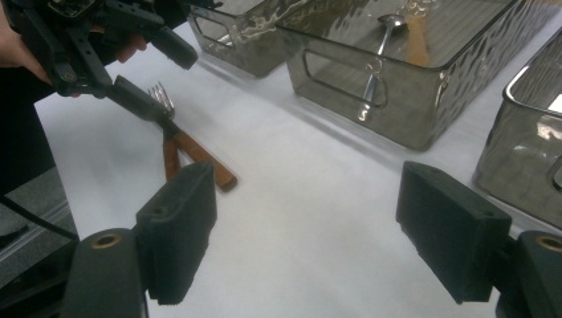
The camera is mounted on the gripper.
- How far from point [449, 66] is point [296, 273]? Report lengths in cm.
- 15.9 cm
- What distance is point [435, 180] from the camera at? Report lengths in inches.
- 3.3 in, roughly.
